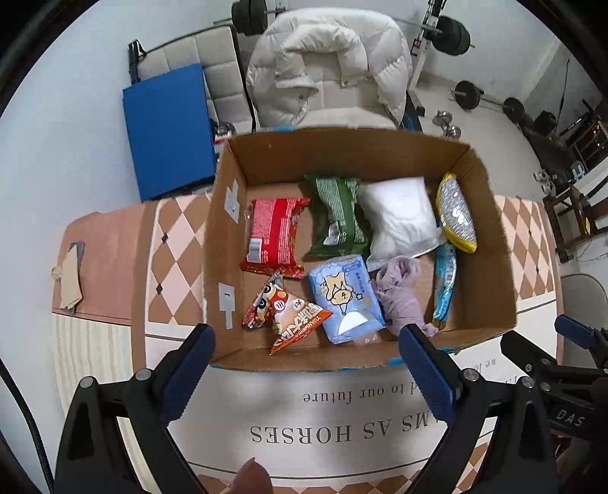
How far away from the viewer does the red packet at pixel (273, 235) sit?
about 11.0 inches
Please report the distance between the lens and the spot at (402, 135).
about 9.6 inches
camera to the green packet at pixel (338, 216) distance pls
about 10.9 inches
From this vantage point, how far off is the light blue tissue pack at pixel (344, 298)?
about 10.7 inches
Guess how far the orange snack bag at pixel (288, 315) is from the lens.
about 9.5 inches
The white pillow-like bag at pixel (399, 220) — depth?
about 10.2 inches
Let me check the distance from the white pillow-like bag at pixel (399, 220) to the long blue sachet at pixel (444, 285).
about 4.4 inches
